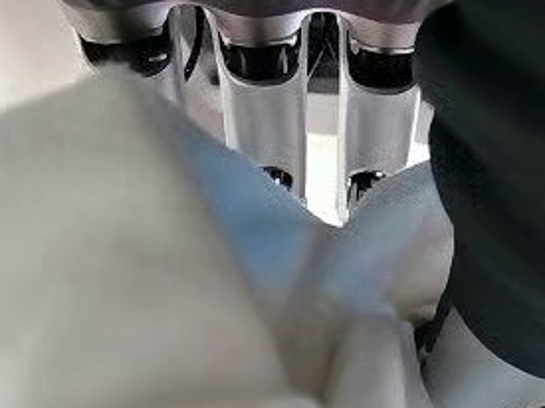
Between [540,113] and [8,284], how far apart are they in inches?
4.02

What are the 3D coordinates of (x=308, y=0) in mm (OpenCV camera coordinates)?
(6, -31, 107)

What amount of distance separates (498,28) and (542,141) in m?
0.011

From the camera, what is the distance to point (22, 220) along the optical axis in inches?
5.11

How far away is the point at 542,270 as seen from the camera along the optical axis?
0.077m

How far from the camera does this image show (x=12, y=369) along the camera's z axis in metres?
0.115

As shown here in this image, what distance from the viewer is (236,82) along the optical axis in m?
0.148

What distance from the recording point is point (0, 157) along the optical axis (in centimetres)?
13.9

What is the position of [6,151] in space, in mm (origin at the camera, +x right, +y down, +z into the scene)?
(-55, -10, 139)

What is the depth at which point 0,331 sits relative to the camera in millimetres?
120

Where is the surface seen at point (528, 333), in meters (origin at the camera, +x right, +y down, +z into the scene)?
(0.038, 0.019, 0.090)

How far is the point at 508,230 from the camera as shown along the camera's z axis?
7.7 centimetres

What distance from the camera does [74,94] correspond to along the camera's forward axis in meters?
0.139

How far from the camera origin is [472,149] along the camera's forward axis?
0.079 meters
